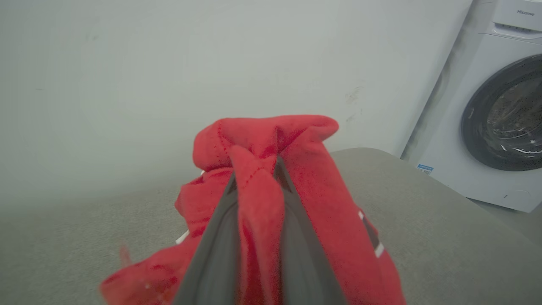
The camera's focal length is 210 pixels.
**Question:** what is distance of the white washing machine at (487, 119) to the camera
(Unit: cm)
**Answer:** It's about 85.1 centimeters away.

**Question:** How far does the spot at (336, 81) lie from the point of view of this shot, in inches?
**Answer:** Approximately 27.0 inches.

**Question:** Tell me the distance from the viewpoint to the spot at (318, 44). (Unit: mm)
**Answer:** I'd estimate 596 millimeters.

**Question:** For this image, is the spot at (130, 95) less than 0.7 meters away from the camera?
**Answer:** Yes

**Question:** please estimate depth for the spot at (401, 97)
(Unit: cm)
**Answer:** Roughly 89.2 centimeters from the viewpoint.

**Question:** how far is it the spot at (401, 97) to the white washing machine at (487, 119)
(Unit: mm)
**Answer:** It's about 382 millimeters.

